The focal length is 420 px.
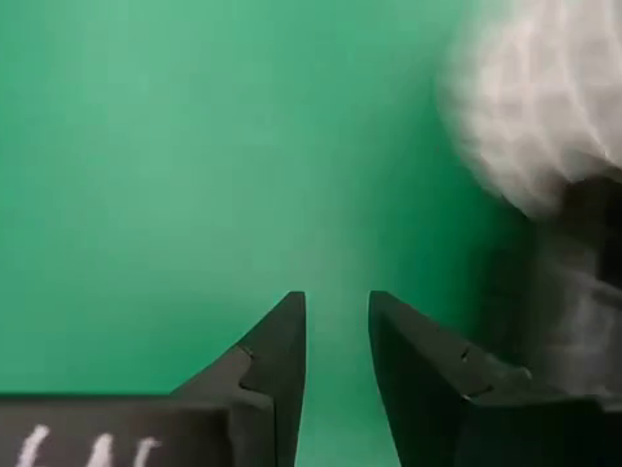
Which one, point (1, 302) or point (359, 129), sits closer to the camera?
point (1, 302)

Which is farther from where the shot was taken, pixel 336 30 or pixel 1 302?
pixel 336 30

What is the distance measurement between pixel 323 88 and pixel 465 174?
8.2 centimetres

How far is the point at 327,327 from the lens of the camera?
0.17 meters

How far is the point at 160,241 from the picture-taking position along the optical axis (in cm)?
16.2

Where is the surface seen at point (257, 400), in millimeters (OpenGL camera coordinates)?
(-7, -21, -53)

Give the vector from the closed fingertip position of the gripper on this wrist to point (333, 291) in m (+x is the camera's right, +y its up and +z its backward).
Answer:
(0.003, -0.005, -0.068)

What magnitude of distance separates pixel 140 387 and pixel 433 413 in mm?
118

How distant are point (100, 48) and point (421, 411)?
7.19 inches

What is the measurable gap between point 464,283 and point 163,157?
0.473 feet

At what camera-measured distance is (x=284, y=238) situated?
0.578ft

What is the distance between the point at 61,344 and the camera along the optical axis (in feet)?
0.47

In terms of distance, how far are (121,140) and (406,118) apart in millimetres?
131

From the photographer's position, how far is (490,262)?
201 mm

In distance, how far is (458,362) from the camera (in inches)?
2.67

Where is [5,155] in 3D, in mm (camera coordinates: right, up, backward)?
(-116, 30, -153)

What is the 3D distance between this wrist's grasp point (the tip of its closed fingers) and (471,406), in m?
0.06

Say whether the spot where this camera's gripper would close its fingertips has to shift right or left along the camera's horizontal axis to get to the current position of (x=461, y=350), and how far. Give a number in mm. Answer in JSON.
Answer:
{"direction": "right", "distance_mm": 19}

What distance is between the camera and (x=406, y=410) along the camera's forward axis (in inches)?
3.14

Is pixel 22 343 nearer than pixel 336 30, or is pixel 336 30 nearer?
pixel 22 343

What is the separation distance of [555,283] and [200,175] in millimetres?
140

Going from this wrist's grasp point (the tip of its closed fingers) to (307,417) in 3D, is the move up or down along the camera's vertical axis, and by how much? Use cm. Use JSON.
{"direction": "down", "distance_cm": 5.3}

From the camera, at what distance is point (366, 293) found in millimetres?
181

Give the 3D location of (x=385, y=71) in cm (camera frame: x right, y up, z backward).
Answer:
(3.7, 8.0, -20.9)

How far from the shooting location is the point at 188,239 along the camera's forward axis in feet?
0.54
